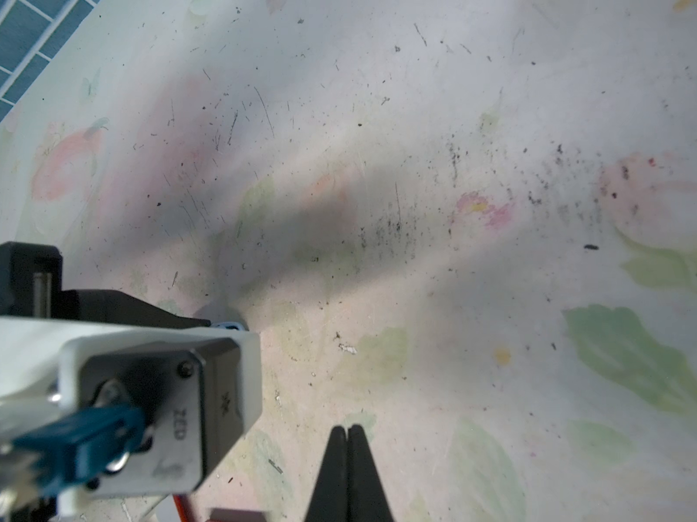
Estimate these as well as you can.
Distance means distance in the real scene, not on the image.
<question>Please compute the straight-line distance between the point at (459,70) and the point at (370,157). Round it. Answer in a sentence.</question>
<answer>The point at (459,70) and the point at (370,157) are 7 centimeters apart.</answer>
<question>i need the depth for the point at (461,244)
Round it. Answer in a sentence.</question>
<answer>Along the camera's viewing axis, the point at (461,244) is 16 centimeters out.</answer>
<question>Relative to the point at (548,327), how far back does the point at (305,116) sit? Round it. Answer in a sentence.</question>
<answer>Relative to the point at (548,327), the point at (305,116) is further back by 8 centimeters.</answer>
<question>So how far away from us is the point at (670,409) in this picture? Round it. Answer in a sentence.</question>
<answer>The distance between the lens and the point at (670,409) is 12 centimeters.</answer>
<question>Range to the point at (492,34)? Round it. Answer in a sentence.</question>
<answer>Along the camera's viewing axis, the point at (492,34) is 17 centimeters out.</answer>
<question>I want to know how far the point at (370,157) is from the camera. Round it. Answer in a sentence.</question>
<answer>The point at (370,157) sits 19 centimeters from the camera.</answer>
